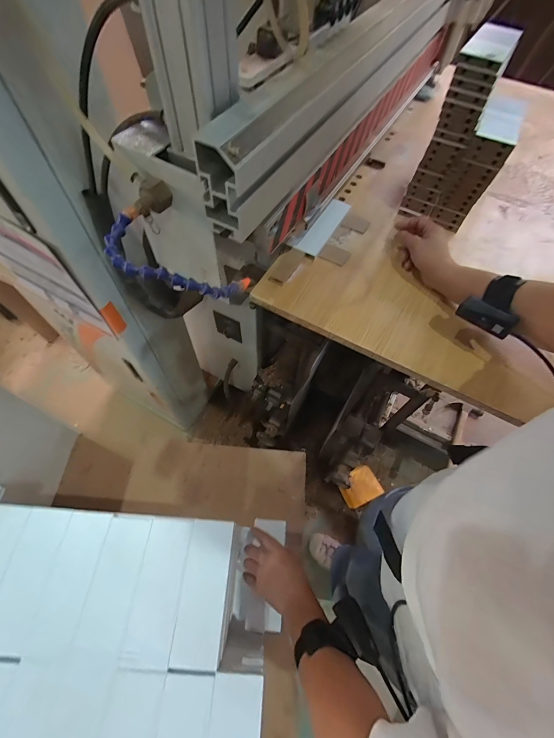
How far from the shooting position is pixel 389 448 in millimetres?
1372

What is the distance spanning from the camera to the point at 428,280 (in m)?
0.532

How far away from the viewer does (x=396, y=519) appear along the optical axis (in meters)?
0.454

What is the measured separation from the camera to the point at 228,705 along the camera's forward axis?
38.5cm

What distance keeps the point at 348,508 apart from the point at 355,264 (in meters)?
0.995

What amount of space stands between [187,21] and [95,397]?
1533 millimetres

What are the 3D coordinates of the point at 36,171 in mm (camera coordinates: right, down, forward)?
(-331, -272, 434)

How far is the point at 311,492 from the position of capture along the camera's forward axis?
1.230 metres

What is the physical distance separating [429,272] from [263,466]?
0.535 metres

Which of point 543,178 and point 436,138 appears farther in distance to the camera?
point 543,178

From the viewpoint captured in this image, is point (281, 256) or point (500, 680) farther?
point (281, 256)

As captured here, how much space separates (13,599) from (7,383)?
55.09 inches

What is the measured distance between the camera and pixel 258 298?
518 millimetres

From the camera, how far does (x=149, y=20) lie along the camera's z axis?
284 millimetres

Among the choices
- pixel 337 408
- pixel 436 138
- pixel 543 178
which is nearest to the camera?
pixel 436 138

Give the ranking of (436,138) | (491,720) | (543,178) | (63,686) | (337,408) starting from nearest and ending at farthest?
(491,720)
(63,686)
(436,138)
(543,178)
(337,408)

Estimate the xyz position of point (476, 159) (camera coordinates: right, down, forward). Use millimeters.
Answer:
(320, -336, 505)

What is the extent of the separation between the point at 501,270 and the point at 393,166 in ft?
1.101

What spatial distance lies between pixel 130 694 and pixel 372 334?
1.847 feet

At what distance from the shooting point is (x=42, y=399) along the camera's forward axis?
1.514 meters

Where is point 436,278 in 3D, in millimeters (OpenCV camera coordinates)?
(263, -149, 520)

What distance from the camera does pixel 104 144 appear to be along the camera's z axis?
38.4 cm

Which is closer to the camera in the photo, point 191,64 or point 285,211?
point 191,64
